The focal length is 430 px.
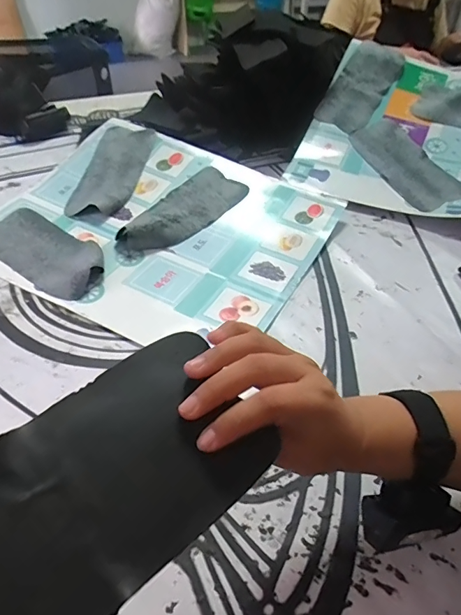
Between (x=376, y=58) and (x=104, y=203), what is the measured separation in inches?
26.52

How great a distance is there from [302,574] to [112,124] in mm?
789

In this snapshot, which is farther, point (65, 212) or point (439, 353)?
point (65, 212)

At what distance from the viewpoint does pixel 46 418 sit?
0.704 ft

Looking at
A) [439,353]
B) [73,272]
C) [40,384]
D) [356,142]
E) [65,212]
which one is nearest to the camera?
[40,384]

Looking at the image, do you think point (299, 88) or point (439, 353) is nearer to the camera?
point (439, 353)

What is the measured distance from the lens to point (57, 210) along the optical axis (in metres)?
0.679

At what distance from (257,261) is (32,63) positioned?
1458 mm

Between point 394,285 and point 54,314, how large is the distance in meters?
0.451

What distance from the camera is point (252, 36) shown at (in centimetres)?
82.5

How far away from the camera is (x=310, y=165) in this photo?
787 mm

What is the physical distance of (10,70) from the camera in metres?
0.939

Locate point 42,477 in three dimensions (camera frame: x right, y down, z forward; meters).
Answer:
(-0.090, 0.081, 0.203)

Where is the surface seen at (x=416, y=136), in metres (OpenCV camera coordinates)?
(0.365, -0.335, 0.835)

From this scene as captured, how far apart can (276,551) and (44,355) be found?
0.316 m

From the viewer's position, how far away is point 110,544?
19.8cm

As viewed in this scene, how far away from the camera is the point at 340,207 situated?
2.296 feet

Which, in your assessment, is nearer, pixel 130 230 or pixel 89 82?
pixel 130 230

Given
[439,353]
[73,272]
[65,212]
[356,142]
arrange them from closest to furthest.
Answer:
[439,353] → [73,272] → [65,212] → [356,142]

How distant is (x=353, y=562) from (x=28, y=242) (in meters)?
0.575

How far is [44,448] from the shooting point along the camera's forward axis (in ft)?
0.684

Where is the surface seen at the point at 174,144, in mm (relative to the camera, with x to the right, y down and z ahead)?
(-103, -300, 781)

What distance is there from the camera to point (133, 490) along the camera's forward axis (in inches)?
8.27
